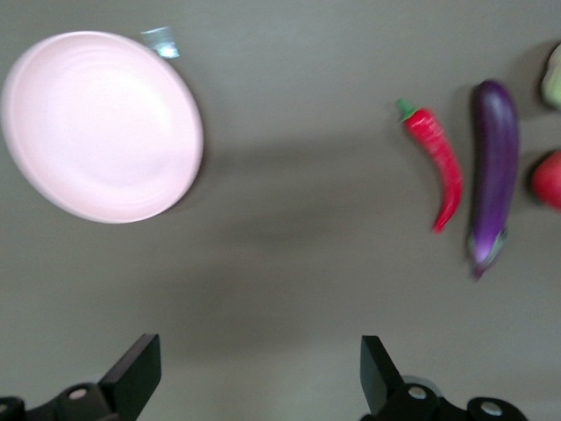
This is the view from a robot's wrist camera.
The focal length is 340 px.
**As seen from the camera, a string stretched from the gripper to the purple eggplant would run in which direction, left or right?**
right

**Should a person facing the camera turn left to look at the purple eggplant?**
yes

